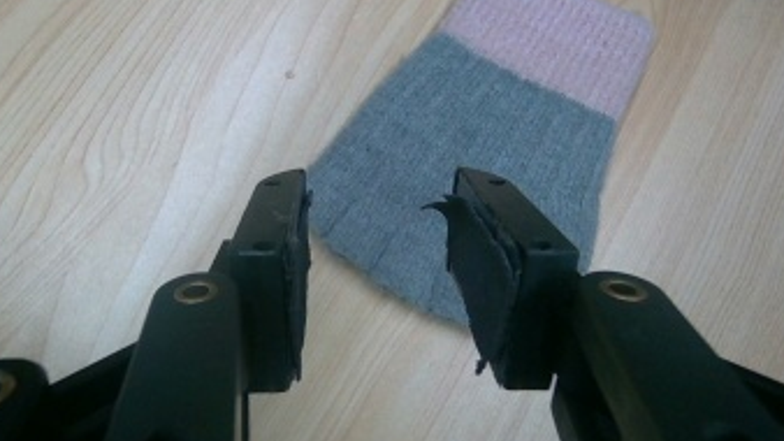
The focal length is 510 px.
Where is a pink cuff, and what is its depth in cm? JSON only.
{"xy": [571, 42], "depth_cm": 22.3}
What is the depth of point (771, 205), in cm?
21.1
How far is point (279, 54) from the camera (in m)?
0.224
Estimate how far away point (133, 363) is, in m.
0.062
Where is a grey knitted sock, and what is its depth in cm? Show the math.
Position in the image: (504, 98)
Edges: (376, 92), (596, 192)
Span in the image = sqrt((596 - 376)^2 + (192 - 92)^2) = 242 px
Physical span: about 10.0 cm
Depth = focal length * physical span / span in the image = 510 * 10.0 / 242 = 21.1 cm
